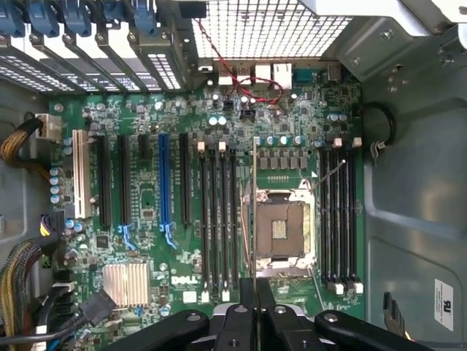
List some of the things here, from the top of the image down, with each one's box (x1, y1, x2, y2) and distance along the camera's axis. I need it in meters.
blue plastic latch: [62, 0, 92, 37]; 0.171 m
blue plastic latch: [28, 0, 60, 37]; 0.170 m
blue plastic latch: [133, 0, 158, 36]; 0.170 m
thin red wire: [195, 20, 284, 105]; 0.288 m
green computer motherboard: [49, 70, 364, 350]; 0.298 m
yellow black cable bundle: [0, 112, 50, 181]; 0.224 m
white PCI slot: [72, 130, 91, 218]; 0.280 m
black RAM slot: [179, 133, 192, 227]; 0.294 m
blue expansion slot: [158, 134, 178, 249]; 0.285 m
black RAM slot: [117, 135, 131, 224]; 0.291 m
black RAM slot: [96, 136, 112, 227]; 0.290 m
black RAM slot: [229, 145, 239, 289]; 0.298 m
black RAM slot: [319, 149, 330, 281]; 0.302 m
black RAM slot: [347, 151, 357, 278]; 0.301 m
black RAM slot: [339, 151, 349, 280]; 0.302 m
black RAM slot: [220, 152, 228, 284]; 0.298 m
black RAM slot: [199, 153, 209, 290]; 0.298 m

